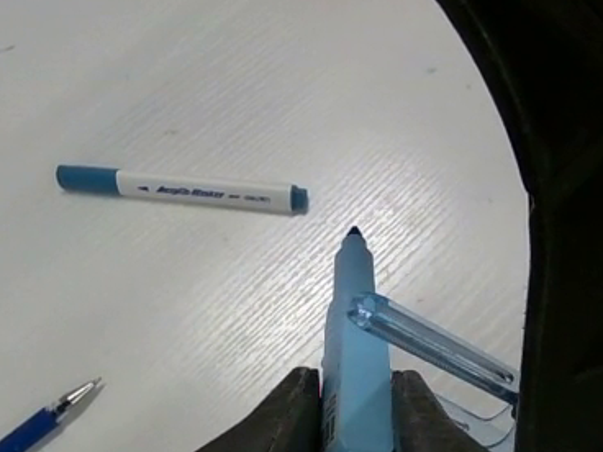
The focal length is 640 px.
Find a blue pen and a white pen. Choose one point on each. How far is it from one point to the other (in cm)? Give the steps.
Blue pen: pixel (356, 361), depth ≈ 14.6 cm
White pen: pixel (269, 197), depth ≈ 30.8 cm
Difference across the image ≈ 8.2 cm
Depth difference = 30.8 - 14.6 = 16.2 cm
Straight-line distance = √(difference across the image² + depth difference²) = √(8.2² + 16.2²) = 18.2 cm
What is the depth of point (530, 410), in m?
0.138
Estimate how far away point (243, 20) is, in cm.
34.9
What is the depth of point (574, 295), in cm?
11.6
